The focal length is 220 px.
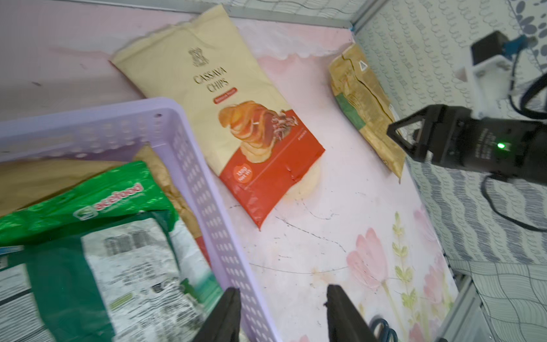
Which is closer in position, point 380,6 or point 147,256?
point 147,256

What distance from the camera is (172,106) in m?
0.237

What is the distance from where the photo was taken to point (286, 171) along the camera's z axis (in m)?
0.349

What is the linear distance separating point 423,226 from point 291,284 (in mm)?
402

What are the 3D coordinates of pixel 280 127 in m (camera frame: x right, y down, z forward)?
(0.013, -0.069, 0.374)

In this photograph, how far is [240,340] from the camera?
24.5cm

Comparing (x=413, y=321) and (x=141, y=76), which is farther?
(x=413, y=321)

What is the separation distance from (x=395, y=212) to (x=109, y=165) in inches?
20.69

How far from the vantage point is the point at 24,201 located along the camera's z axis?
19.5 cm

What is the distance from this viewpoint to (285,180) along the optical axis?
0.348 meters

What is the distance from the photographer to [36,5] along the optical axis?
0.922ft

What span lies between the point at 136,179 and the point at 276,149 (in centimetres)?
19.1

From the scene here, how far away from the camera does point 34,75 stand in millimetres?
261

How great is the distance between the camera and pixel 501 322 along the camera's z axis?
0.530 meters

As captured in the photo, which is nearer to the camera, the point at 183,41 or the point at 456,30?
the point at 183,41

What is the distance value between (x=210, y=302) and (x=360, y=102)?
0.455 metres

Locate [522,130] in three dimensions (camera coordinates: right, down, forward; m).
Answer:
(0.261, -0.040, 0.216)

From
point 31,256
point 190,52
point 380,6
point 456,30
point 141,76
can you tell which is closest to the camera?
point 31,256

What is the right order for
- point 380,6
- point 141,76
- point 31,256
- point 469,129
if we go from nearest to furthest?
point 31,256, point 469,129, point 141,76, point 380,6

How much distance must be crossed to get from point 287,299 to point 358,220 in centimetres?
20.4

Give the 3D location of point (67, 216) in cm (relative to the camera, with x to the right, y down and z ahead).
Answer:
(-18.9, 3.9, 21.0)

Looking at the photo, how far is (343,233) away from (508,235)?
42.1 cm

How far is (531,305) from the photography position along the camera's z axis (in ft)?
1.558
